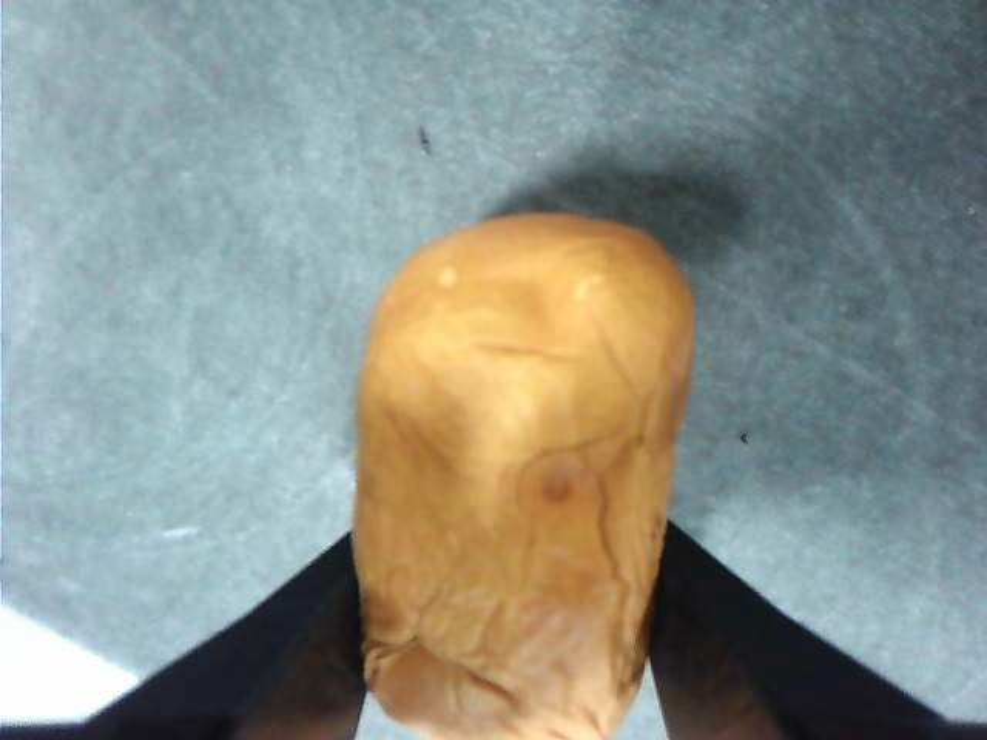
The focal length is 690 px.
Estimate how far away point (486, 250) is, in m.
0.091
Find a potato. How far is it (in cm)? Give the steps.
Pixel: (522, 393)
Edges: (359, 460), (668, 494)
Span in pixels = √((668 − 359)² + (494 − 460)²) = 311 px
Actual span ≈ 4.0 cm
Distance from the camera = focal length × actual span ÷ span in pixels = 690 × 4.0 ÷ 311 = 8.9 cm
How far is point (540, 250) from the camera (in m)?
0.089
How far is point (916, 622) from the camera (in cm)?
13.5
